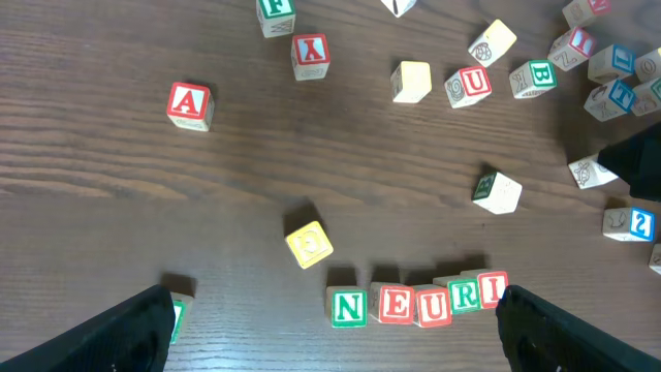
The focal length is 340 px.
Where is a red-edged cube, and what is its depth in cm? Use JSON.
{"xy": [191, 107], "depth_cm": 27.7}
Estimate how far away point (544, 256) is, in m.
0.354
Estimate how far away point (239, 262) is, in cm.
29.4
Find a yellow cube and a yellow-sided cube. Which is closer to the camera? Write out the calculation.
Yellow cube: pixel (497, 39), depth ~ 34.8 cm
Yellow-sided cube: pixel (308, 243), depth ~ 27.9 cm
Compare the depths: 27.9 < 34.8
Closer to the camera: yellow-sided cube
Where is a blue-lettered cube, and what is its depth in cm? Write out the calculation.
Position in the image: (630, 225)
Edges: (628, 208), (628, 241)
Apparent size = 241 - 208 = 33 px
Real size ~ 3.5 cm
Distance = focal length * real size / apparent size = 340 * 3.5 / 33 = 36.1 cm
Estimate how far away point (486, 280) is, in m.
0.304
